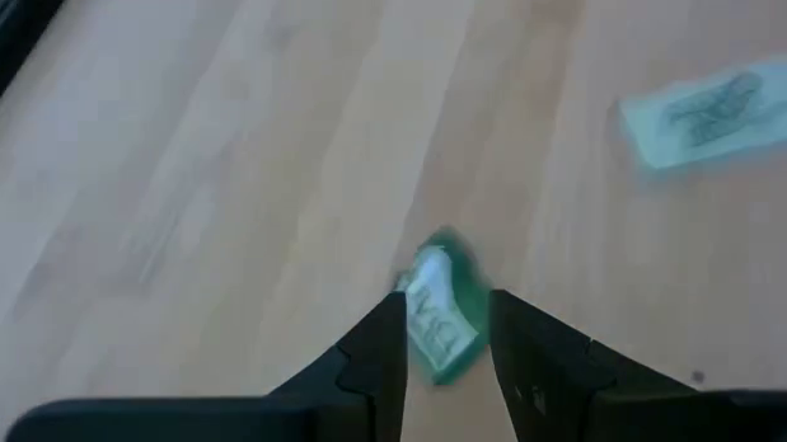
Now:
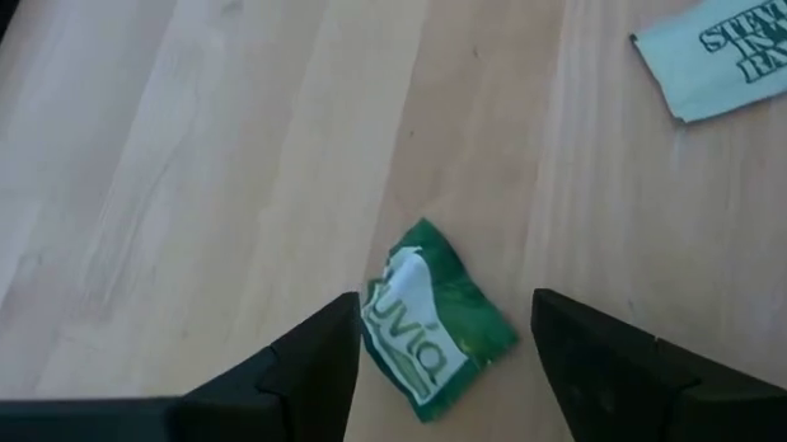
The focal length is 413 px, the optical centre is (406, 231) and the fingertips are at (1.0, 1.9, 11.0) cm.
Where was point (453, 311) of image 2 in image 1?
[467, 298]
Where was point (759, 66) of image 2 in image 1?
[705, 134]
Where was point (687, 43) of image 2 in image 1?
[656, 112]
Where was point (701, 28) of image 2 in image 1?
[667, 102]
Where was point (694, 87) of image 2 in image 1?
[660, 144]
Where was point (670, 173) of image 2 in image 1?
[639, 206]
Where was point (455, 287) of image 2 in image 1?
[470, 280]
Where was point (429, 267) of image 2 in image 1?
[451, 262]
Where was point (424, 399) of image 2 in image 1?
[440, 366]
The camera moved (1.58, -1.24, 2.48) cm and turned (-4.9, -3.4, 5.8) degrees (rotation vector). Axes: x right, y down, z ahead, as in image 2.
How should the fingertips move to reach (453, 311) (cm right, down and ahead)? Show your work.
Match in image 1: (467, 298)
Lens distortion: small
Corrected for the turn = (467, 298) rotated by (4.9, 3.4, -5.8) degrees = (496, 255)
Shift in y = 255 - 311 = -56 px
Pixels from centre = 255 - 231 = 24 px
Depth = (focal length * move down - pixels from centre * move ahead) / shift = (413 * (-1.24) - 24 * 2.48) / (-56) = (-512.12 - 59.52) / (-56) = -571.64 / (-56) = 10.2 cm
Right of the camera = (x - centre x) * depth / focal length = (453 - 406) * 10.2 / 413 = 1.2 cm
Down from the camera = (y - centre y) * depth / focal length = (311 - 231) * 10.2 / 413 = 2.0 cm
From the fingertips = (right, down, depth) - fingertips = (1.2, 2.0, 10.2) - (1.0, 1.9, 11.0) = (0.2, 0.1, -0.8) cm
Would closing now pinch that exact spot? yes
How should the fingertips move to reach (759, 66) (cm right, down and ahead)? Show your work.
Match in image 1: (705, 134)
Lens distortion: small
Corrected for the turn = (705, 134) rotated by (4.9, 3.4, -5.8) degrees = (739, 57)
Shift in x = 739 - 759 = -20 px
Pixels from centre = 739 - 406 = 333 px
Depth = (focal length * move right - pixels from centre * move ahead) / shift = (413 * 1.58 - 333 * 2.48) / (-20) = (652.54 - 825.84) / (-20) = -173.3 / (-20) = 8.7 cm
Right of the camera = (x - centre x) * depth / focal length = (759 - 406) * 8.7 / 413 = 7.4 cm
Down from the camera = (y - centre y) * depth / focal length = (66 - 231) * 8.7 / 413 = -3.5 cm
From the fingertips = (right, down, depth) - fingertips = (7.4, -3.5, 8.7) - (1.0, 1.9, 11.0) = (6.4, -5.4, -2.3) cm
Would closing now pinch that exact spot? no
